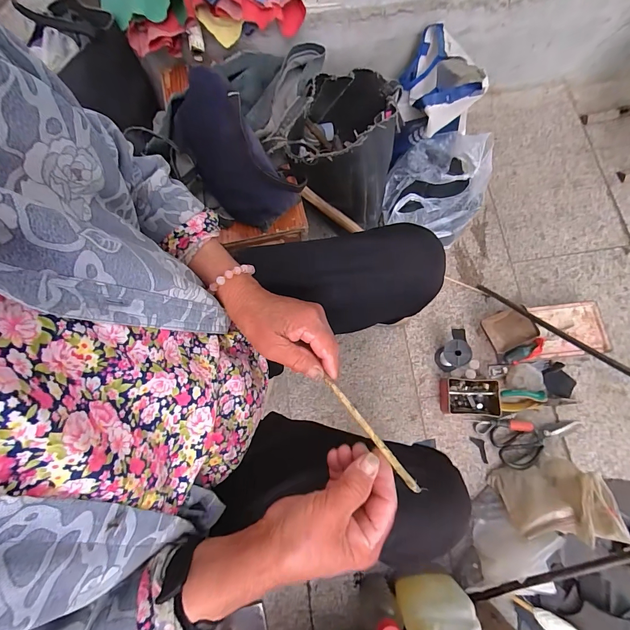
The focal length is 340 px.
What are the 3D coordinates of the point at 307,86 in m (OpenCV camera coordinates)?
(-0.017, -0.490, 0.727)

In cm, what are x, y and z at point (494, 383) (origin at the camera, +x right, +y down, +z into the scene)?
(40.3, 15.5, 76.1)

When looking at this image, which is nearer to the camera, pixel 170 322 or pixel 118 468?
pixel 118 468

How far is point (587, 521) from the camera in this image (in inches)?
24.23

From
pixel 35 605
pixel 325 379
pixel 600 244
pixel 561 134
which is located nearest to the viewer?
pixel 35 605

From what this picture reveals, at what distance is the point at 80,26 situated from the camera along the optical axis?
2.373 feet

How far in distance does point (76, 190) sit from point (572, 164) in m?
1.188

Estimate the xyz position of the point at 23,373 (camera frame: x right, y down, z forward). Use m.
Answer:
(-0.144, 0.029, 0.168)

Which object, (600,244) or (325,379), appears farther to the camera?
(600,244)

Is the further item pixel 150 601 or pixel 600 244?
pixel 600 244

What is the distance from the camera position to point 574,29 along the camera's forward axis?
2.882 ft

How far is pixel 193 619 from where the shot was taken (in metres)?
0.244

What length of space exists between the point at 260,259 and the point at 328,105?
0.639 meters

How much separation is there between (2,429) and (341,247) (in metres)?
0.341

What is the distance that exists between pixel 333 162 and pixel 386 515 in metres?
0.638

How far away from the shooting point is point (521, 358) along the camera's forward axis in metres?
0.750

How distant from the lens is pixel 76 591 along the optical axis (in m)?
0.191

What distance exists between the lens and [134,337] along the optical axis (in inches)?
9.20

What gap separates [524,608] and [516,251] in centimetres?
78.4

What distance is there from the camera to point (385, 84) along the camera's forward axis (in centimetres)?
80.1

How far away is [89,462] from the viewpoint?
0.191m

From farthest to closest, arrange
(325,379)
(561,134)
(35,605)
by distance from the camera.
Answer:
(561,134) > (325,379) > (35,605)

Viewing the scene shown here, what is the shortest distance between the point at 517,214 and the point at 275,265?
806mm
